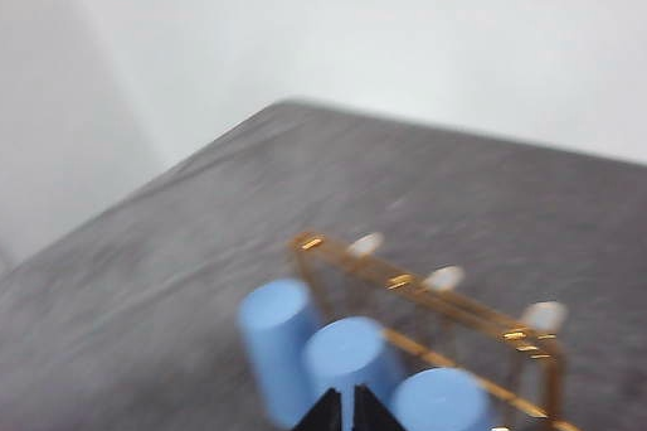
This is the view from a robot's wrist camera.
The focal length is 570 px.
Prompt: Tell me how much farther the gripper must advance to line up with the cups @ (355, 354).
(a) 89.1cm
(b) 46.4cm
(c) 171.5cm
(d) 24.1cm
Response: (d) 24.1cm

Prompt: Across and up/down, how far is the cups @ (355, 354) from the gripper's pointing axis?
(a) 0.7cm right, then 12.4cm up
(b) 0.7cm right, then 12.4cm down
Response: (b) 0.7cm right, then 12.4cm down

